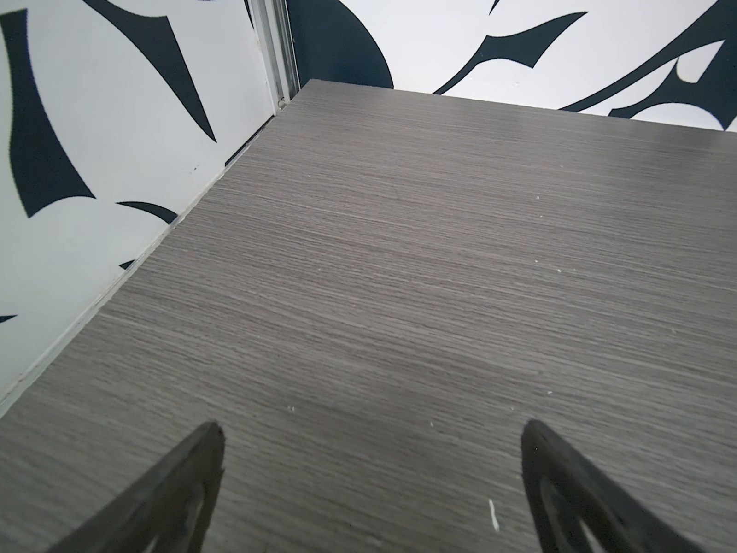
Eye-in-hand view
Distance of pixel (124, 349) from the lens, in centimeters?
18.0cm.
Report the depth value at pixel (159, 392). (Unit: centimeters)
16.4cm.
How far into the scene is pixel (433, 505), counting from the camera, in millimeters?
136mm.
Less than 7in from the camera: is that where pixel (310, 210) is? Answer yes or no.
No.
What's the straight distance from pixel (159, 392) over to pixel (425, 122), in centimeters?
34.3cm.
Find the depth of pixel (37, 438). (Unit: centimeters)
15.0cm.
